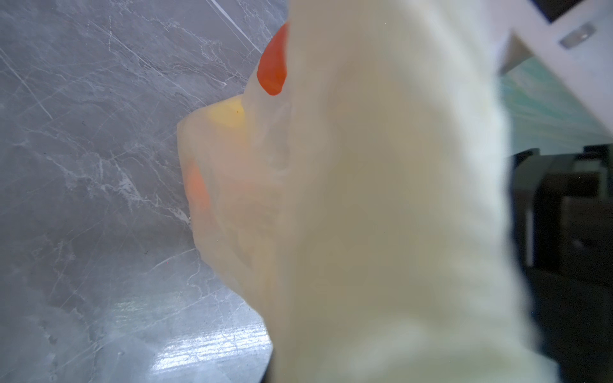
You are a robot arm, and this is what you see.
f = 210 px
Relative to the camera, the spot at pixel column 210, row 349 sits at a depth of 21.6 cm.
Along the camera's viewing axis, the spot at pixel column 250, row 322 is 23.0 cm out.
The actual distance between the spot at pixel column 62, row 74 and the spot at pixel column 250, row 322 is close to 30.8 cm.
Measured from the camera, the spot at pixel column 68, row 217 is 20.1 cm away.
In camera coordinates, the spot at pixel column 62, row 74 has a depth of 21.9 cm.
